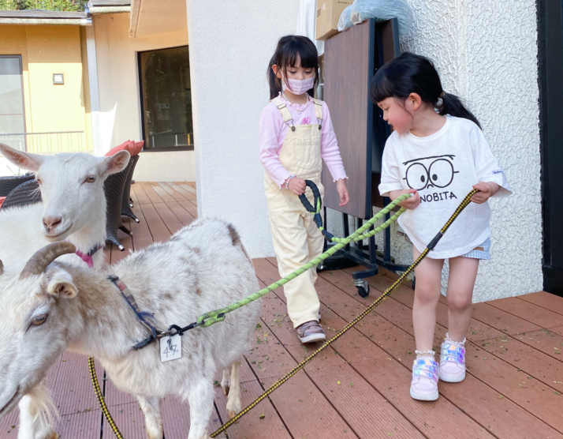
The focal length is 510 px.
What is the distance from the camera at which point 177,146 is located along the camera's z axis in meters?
11.9

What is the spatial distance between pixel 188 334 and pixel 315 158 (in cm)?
158

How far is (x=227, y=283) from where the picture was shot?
2.02m

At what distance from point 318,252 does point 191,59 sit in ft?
8.39

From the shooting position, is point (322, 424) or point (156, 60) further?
point (156, 60)

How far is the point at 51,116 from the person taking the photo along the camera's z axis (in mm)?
12211

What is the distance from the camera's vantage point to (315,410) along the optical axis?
223cm

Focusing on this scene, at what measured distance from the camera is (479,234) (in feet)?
7.66

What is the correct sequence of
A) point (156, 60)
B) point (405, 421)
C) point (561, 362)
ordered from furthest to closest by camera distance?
point (156, 60) > point (561, 362) > point (405, 421)

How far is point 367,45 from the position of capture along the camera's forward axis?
346 cm

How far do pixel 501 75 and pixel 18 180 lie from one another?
13.0 ft

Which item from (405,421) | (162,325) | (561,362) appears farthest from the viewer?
(561,362)

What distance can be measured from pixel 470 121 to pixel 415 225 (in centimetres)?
53

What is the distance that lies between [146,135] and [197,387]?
10.9 metres

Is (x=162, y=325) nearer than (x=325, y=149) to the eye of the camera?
Yes

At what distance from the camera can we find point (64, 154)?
2.45 meters

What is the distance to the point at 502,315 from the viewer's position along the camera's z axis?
3.18 metres

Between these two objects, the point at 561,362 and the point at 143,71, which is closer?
the point at 561,362

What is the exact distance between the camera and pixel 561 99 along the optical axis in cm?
325

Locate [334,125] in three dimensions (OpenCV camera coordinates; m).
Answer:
(0.43, -0.75, 4.09)

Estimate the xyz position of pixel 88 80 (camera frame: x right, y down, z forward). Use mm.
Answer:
(-4528, -3250, 12016)

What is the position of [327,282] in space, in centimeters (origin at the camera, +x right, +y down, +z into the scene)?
(37, 50, 408)

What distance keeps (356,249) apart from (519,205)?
140 centimetres
